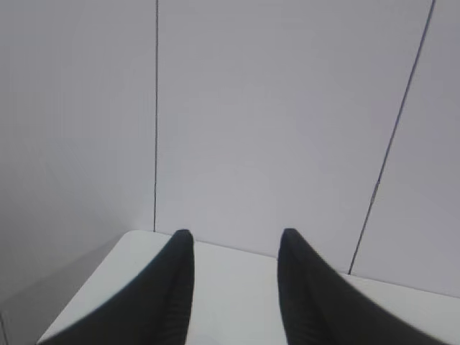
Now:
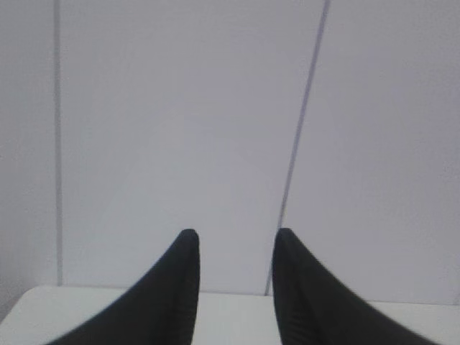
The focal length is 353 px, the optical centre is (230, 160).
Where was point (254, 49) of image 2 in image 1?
[356, 17]
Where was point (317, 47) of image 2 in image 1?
[430, 16]
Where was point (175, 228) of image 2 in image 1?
[253, 200]
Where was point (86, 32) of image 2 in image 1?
out of view
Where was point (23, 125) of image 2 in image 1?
[122, 88]
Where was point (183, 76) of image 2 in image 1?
[276, 45]
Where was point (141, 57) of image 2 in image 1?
[235, 25]
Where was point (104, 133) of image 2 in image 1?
[193, 100]
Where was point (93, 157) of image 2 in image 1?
[181, 123]
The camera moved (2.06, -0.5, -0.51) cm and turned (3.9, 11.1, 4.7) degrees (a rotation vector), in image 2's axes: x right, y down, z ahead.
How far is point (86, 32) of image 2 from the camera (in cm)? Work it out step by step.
Match in image 1: out of view, so can't triangulate
Estimated depth ≈ 45.6 cm
